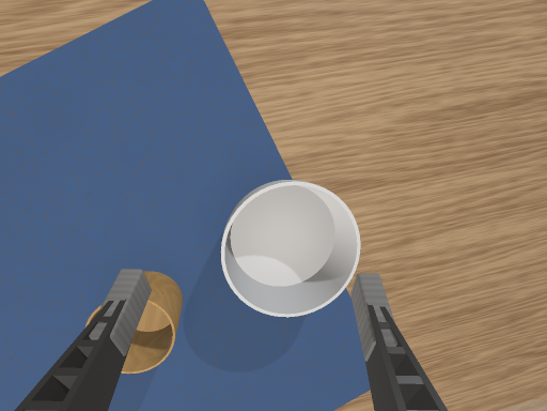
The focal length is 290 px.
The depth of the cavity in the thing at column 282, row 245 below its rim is 40 mm.
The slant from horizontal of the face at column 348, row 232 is 87°.
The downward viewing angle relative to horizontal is 76°.
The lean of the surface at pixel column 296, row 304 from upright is 2°.
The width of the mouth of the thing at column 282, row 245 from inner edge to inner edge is 105 mm.
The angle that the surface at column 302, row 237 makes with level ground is 0°.
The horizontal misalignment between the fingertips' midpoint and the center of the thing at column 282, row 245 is 48 mm.
